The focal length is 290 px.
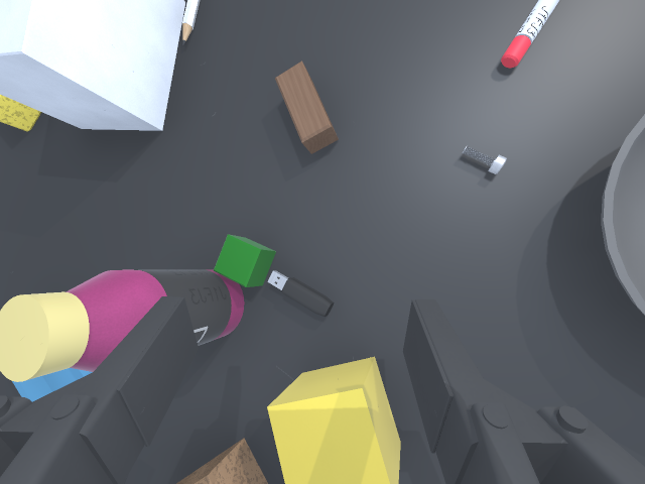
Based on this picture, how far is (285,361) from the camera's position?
187mm

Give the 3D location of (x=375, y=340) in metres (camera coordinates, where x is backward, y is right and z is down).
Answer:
(-0.172, 0.031, 0.058)

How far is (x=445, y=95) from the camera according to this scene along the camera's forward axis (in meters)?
0.173

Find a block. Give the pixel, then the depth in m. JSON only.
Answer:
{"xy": [244, 261], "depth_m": 0.176}

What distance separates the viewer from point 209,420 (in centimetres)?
19.9

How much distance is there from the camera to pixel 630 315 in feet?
0.457

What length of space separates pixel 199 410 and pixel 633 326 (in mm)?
254

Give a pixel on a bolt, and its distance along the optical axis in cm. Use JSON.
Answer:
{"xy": [487, 159], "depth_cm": 15.8}

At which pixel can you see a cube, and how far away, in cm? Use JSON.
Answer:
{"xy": [337, 428], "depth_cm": 12.8}

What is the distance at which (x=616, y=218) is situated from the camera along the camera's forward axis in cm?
13.1

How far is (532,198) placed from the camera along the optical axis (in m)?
0.155

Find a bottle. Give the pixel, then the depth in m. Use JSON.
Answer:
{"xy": [107, 318], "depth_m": 0.117}

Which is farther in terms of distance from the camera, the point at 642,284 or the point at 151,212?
the point at 151,212

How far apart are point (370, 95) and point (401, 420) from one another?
19.7 cm

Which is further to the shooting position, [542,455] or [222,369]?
[222,369]

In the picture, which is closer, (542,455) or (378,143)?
(542,455)

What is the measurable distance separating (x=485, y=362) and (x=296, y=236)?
129mm

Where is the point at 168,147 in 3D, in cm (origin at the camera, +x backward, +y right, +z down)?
(-23.0, -12.2, -7.5)

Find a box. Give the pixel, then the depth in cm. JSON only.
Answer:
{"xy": [91, 59], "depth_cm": 17.8}

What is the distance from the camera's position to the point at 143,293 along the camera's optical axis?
129mm

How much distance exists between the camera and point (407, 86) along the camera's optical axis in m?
0.180

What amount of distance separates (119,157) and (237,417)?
0.741ft

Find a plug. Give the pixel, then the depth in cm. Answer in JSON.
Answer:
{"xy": [301, 293], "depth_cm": 17.5}
